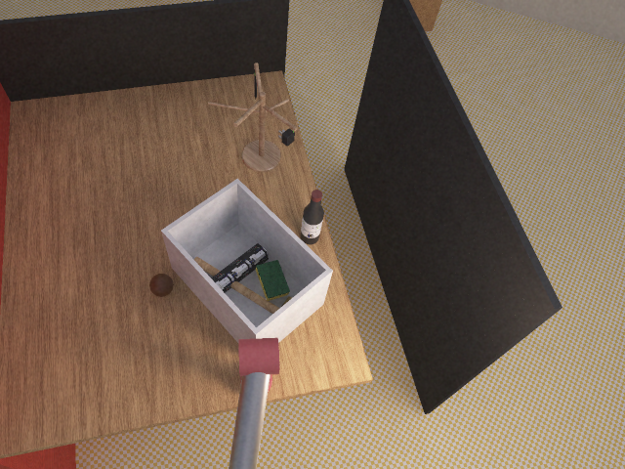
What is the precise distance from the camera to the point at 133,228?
64.94 inches

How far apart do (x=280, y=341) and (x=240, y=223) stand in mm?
392

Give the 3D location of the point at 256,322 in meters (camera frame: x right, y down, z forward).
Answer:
(-0.160, 0.250, 1.530)

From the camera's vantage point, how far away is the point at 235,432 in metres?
0.946

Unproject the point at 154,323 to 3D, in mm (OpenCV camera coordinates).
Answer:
(-443, 250, 1503)

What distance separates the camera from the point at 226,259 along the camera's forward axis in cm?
162.2

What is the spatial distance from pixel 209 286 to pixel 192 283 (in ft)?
0.502

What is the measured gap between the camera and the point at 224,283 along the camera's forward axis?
1529 millimetres

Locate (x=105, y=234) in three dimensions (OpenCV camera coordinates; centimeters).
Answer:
(-63.1, -0.2, 163.0)

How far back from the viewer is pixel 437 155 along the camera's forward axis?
5.567 feet

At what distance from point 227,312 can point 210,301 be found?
0.320 ft

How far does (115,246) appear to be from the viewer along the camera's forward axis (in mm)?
1612

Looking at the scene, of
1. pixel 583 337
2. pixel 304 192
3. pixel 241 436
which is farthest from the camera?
pixel 583 337

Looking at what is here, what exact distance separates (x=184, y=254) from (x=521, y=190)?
6.516 ft

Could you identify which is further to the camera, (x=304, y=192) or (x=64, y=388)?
(x=304, y=192)

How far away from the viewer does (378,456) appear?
207.0 centimetres

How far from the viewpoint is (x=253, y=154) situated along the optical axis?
181.7cm

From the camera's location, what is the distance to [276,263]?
1571 millimetres

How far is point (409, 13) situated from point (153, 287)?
1150mm

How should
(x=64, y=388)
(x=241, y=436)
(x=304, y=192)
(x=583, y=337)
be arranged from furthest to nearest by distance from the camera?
(x=583, y=337) → (x=304, y=192) → (x=64, y=388) → (x=241, y=436)

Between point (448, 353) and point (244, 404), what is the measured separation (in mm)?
1082

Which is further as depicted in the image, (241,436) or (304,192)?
(304,192)
